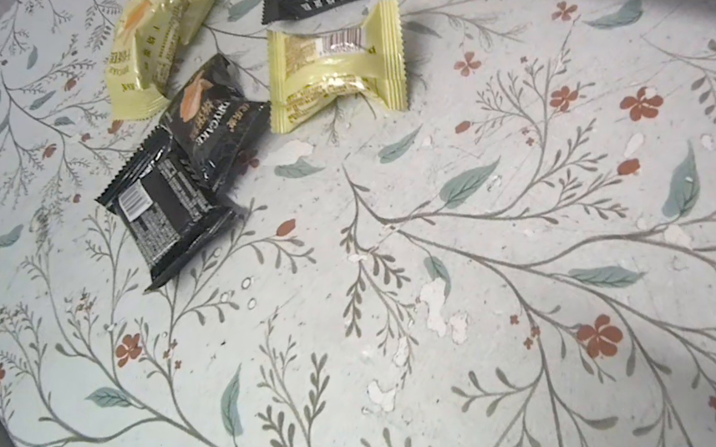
Estimate how far point column 613, row 187 lies from point column 501, row 139 in the physical scene. (Unit: metres) Reply in plain English. Answer: Around 0.058 m.
Which one is closer to the lens, point column 613, row 187 or point column 333, row 340, in this image? Reply in plain English. Answer: Point column 613, row 187 is closer.
How far does point column 623, row 295 lie from the point of view of this shot? (Unit: metres) Reply in plain English. Answer: 0.195 m or so.
between point column 422, row 93 and point column 603, row 51 which is further from camera
Reply in plain English. Answer: It's point column 422, row 93.
Need the closer of point column 70, row 420 and point column 501, row 139 to the camera. Reply in plain English. Answer: Point column 501, row 139, it seems.
How far is point column 70, row 420 away from point column 333, row 340? (Unit: metres) Reply in plain English. Answer: Somewhere around 0.147 m.
